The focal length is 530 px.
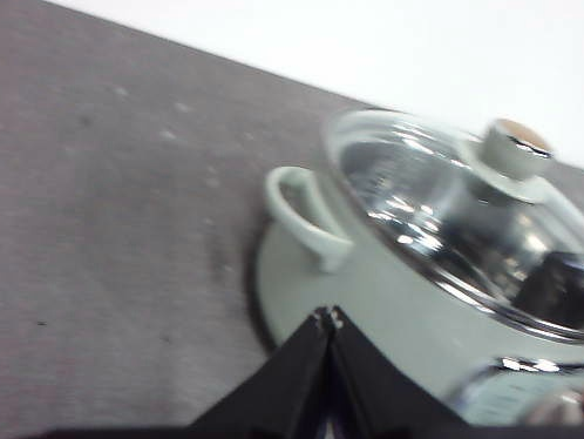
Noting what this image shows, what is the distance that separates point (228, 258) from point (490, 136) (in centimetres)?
22.6

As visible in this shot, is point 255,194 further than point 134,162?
Yes

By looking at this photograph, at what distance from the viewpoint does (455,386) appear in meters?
0.29

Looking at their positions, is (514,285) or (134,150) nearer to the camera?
(514,285)

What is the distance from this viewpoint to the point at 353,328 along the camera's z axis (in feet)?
0.39

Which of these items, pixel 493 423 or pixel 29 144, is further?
pixel 29 144

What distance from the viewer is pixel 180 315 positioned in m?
0.37

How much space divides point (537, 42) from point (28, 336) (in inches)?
35.18

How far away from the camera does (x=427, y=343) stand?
0.933 feet

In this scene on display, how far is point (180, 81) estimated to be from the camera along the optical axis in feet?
2.22

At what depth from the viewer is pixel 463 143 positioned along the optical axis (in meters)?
0.35

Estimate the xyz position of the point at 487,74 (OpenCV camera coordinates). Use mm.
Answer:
(345, -256, 922)

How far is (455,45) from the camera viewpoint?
2.853ft

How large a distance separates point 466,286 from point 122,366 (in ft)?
0.68

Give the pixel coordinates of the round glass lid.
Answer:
(470, 222)

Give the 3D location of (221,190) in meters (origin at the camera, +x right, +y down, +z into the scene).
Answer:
(-0.068, -0.028, 0.518)

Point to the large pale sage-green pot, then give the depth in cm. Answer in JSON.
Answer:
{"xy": [379, 299], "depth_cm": 29.0}

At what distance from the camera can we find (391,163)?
0.44m

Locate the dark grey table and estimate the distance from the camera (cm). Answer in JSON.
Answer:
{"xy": [96, 204], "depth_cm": 43.2}

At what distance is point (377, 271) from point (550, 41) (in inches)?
31.66
